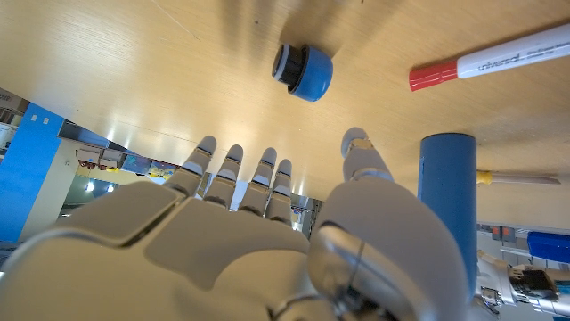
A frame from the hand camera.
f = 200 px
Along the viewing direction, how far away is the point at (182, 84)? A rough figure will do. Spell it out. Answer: Thirty centimetres
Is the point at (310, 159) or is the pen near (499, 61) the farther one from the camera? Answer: The point at (310, 159)
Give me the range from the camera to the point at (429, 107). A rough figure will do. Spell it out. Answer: Twenty-three centimetres
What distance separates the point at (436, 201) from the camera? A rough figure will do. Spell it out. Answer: Twenty-six centimetres
